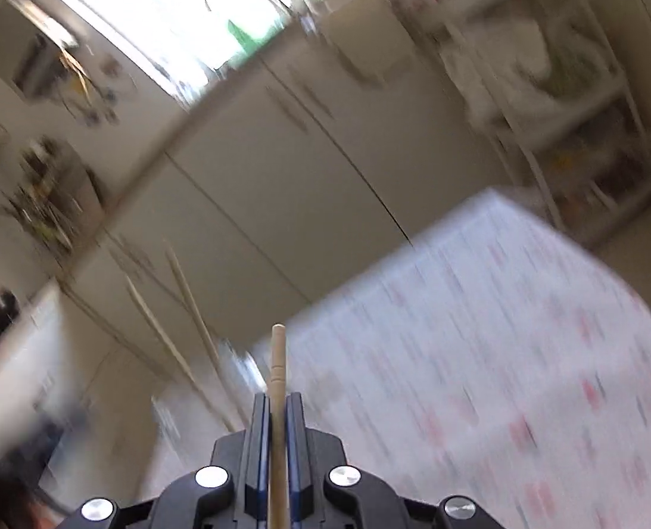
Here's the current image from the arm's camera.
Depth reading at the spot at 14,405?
Maybe 772mm.

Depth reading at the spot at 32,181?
Maybe 1341mm.

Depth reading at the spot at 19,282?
Maybe 1408mm.

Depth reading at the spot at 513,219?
Maybe 297mm.

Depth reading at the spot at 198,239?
Maybe 1045mm.

